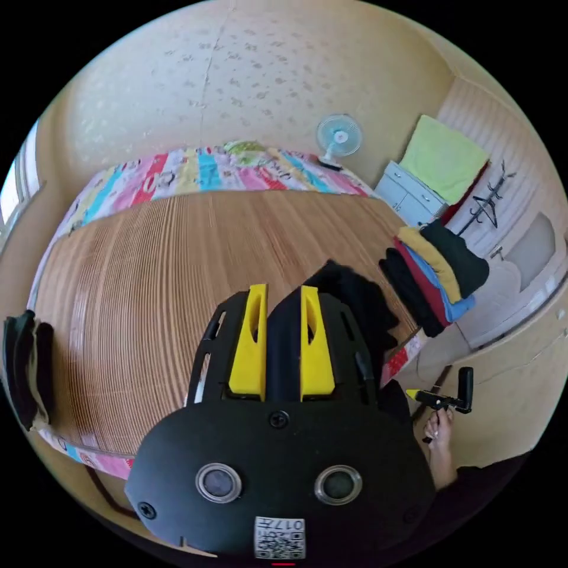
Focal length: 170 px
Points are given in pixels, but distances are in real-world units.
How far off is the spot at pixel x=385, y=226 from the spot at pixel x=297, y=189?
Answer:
46.3cm
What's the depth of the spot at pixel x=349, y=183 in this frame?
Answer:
92.1cm
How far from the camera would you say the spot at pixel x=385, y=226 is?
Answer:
70.8cm
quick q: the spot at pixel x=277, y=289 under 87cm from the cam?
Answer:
yes
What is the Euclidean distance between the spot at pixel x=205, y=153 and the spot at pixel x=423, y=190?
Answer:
197.5cm
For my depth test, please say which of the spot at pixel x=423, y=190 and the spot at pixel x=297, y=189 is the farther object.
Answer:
the spot at pixel x=423, y=190
